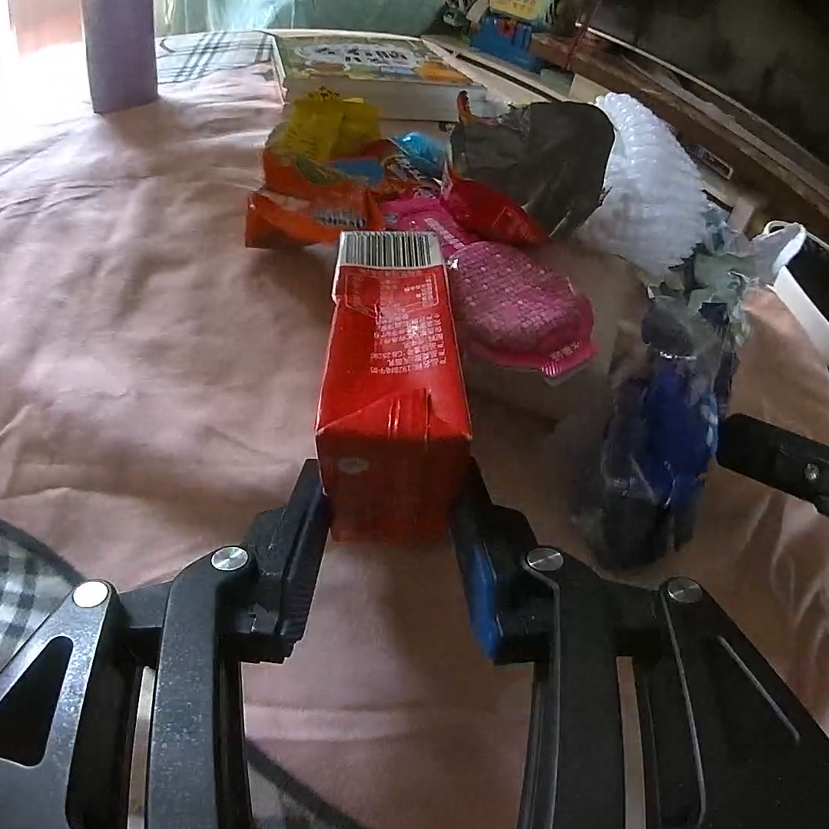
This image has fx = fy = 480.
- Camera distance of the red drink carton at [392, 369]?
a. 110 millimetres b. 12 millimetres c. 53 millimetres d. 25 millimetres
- a
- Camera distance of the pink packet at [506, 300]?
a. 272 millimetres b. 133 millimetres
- b
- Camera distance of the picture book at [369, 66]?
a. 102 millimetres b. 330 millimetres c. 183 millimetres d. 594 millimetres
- b
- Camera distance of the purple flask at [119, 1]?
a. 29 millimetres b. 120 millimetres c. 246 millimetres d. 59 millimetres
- c
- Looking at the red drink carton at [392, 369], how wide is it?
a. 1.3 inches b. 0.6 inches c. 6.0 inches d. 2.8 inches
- a
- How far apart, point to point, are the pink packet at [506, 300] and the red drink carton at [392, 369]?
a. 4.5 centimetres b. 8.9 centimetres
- a
